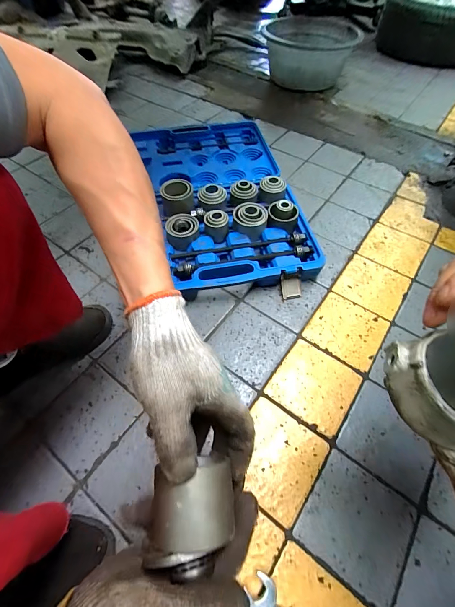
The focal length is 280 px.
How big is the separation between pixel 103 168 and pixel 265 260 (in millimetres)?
479

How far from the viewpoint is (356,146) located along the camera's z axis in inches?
40.01

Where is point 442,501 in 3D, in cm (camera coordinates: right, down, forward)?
(34.3, 31.5, 45.3)

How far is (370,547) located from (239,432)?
36.3 centimetres

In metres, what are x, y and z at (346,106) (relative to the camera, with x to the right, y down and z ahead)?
(0.483, -0.801, 1.155)

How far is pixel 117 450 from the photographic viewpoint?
50.0 centimetres

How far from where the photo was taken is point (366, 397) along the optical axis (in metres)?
0.546

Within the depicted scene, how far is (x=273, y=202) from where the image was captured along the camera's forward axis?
0.774 metres

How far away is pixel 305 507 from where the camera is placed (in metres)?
0.455

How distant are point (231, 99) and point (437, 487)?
1.494 metres

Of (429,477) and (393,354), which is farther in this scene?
(429,477)

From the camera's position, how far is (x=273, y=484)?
1.542ft

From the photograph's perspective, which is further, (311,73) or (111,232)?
(311,73)

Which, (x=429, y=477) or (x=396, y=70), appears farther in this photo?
(x=396, y=70)

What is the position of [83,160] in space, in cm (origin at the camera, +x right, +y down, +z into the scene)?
(-13.0, -12.8, 25.5)

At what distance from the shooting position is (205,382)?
232 mm

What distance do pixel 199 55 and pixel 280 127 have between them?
75.4cm

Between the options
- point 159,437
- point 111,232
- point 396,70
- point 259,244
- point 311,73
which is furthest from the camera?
point 396,70

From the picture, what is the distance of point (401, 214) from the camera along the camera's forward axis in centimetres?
82.2

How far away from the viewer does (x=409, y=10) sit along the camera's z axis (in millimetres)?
1229

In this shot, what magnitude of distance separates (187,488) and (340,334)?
493mm

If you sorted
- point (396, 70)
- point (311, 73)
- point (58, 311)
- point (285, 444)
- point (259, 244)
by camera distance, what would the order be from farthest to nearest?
1. point (396, 70)
2. point (311, 73)
3. point (259, 244)
4. point (285, 444)
5. point (58, 311)

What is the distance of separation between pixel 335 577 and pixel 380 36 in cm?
190.5
